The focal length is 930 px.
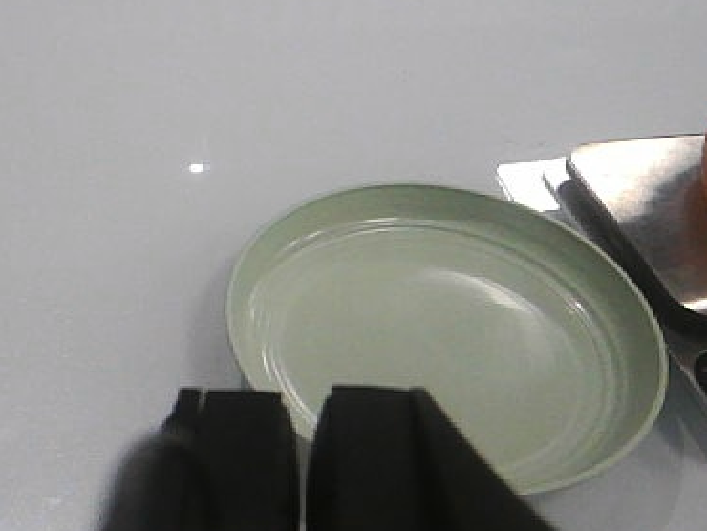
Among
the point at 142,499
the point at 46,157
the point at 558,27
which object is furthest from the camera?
the point at 558,27

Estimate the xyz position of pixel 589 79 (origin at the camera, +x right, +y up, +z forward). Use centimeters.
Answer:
(16.6, 13.1, 66.8)

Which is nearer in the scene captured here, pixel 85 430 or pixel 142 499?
pixel 142 499

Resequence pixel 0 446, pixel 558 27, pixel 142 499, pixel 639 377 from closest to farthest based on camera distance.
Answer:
pixel 142 499 < pixel 0 446 < pixel 639 377 < pixel 558 27

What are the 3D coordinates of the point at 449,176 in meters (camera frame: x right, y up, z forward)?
(0.057, 0.053, 0.558)

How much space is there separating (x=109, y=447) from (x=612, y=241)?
0.264 meters

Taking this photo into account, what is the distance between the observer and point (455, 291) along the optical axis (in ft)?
1.548

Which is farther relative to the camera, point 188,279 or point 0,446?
point 188,279

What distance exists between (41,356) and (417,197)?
21.0 cm

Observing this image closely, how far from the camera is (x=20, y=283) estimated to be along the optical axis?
0.450 metres

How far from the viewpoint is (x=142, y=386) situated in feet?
1.345

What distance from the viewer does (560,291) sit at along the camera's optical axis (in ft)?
1.558

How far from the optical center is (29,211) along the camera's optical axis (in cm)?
49.1

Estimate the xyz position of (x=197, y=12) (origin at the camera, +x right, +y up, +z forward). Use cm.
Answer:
(-11.5, 18.7, 68.4)

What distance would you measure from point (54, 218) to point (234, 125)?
13.6cm

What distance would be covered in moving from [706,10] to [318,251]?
471 millimetres

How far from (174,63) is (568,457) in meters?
0.376

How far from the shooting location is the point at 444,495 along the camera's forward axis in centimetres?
8.9

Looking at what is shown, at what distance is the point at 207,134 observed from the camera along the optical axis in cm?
56.3

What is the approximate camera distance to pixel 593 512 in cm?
39.0

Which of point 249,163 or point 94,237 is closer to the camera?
point 94,237

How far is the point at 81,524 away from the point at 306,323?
0.138m

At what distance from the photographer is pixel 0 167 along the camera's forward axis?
517 mm
